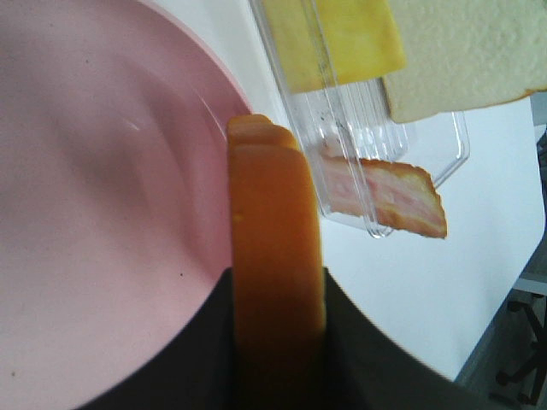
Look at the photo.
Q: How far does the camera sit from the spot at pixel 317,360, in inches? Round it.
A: Somewhere near 3 inches.
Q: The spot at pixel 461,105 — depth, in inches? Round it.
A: Its depth is about 12 inches.
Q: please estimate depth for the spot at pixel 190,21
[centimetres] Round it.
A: Estimated at 23 centimetres.
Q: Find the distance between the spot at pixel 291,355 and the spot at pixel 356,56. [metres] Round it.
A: The distance is about 0.18 metres.
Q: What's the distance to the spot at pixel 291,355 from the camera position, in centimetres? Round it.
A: Depth: 8 centimetres.
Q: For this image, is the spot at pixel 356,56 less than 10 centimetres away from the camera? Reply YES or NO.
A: NO
